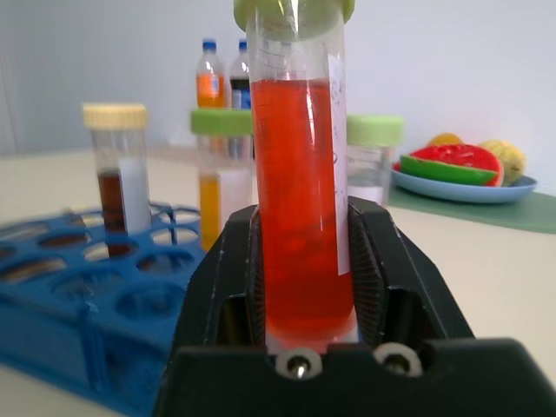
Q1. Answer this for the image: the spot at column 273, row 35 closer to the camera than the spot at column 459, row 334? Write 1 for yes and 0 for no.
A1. 0

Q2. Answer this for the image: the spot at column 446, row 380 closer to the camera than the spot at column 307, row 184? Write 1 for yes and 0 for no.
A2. 1

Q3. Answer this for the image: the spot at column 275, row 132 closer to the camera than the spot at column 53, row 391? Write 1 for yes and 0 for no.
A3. 1

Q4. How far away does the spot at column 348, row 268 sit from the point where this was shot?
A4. 94 millimeters

